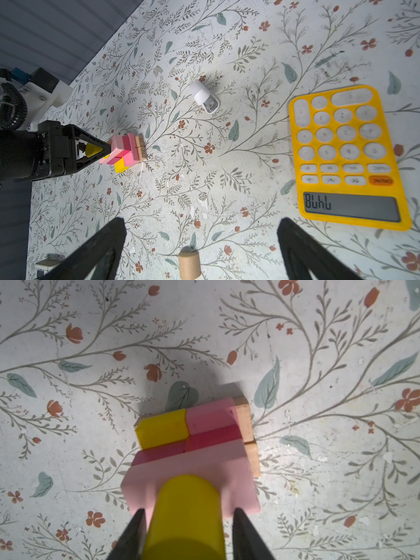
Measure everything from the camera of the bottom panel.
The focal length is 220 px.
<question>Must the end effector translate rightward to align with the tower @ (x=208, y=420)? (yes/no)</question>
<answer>Yes</answer>
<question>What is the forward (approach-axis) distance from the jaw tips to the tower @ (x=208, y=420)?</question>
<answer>1.6 inches</answer>
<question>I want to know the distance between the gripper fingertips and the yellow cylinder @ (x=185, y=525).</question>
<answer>1.0 inches</answer>
